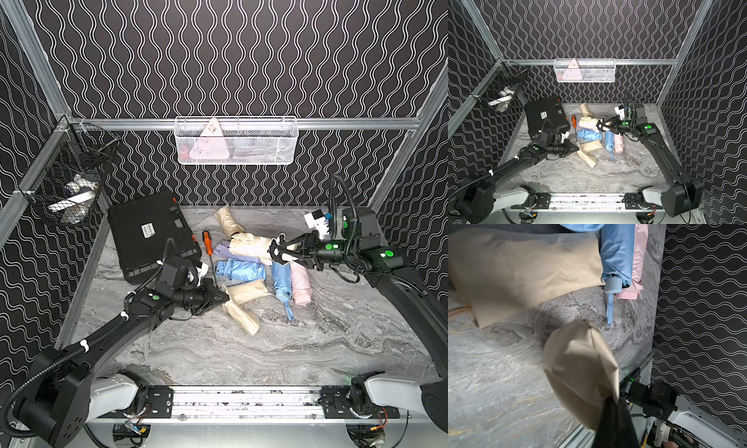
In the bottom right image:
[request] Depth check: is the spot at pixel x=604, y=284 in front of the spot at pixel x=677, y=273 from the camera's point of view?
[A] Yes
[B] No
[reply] A
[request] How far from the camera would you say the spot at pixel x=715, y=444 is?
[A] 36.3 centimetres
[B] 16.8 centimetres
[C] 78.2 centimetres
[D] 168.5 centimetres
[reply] A
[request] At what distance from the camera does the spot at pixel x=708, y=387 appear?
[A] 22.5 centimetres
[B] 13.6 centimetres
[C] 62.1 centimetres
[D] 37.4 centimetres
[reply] C
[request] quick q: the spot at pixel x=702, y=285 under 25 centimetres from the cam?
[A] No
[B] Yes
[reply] A
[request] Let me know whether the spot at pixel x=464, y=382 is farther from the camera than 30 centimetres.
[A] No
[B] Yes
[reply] A
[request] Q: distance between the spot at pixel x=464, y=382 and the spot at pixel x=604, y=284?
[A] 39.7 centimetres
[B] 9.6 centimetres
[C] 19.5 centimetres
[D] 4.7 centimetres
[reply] C
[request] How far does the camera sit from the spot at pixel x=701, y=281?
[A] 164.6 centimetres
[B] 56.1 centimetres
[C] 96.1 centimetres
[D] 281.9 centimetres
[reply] B
